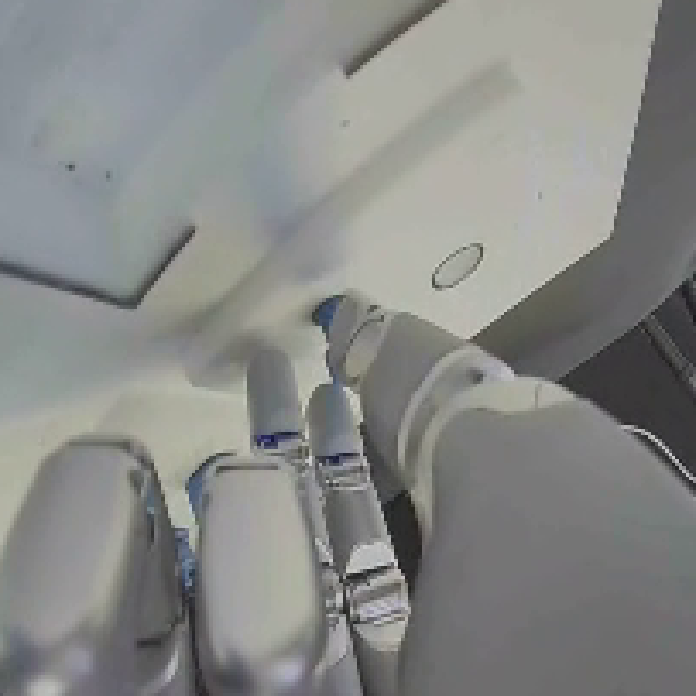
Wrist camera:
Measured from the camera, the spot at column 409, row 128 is 10.7 centimetres away.
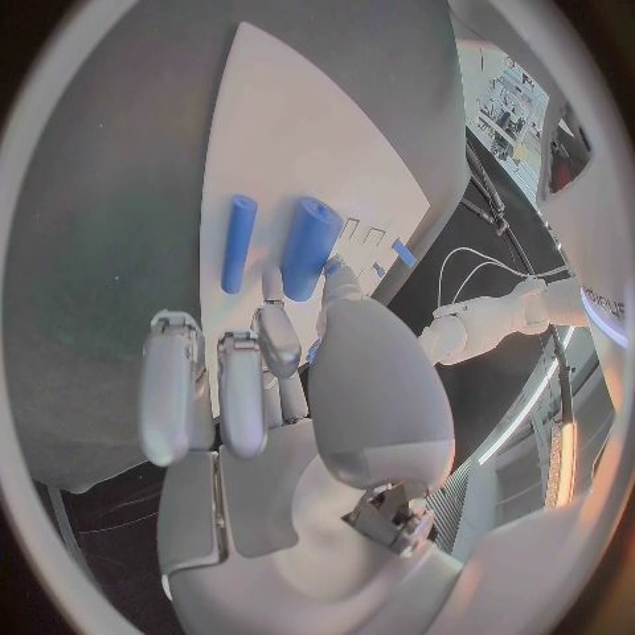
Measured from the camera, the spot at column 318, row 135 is 8.8 centimetres away.
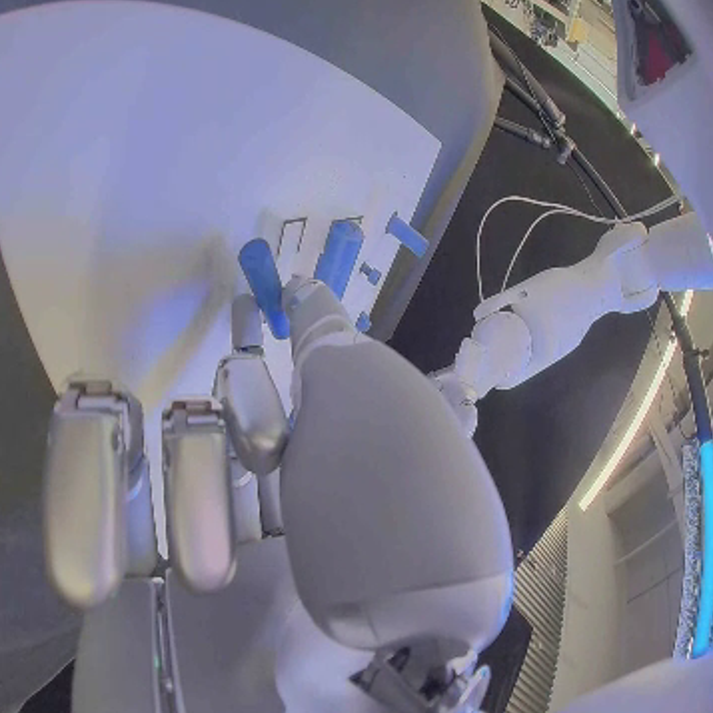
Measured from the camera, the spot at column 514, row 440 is 91.5 centimetres away.
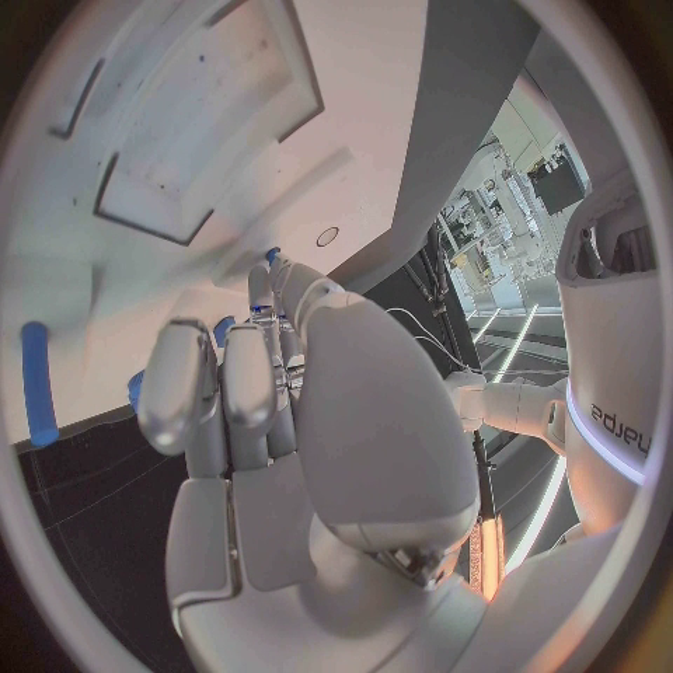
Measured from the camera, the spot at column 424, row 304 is 65.3 centimetres away.
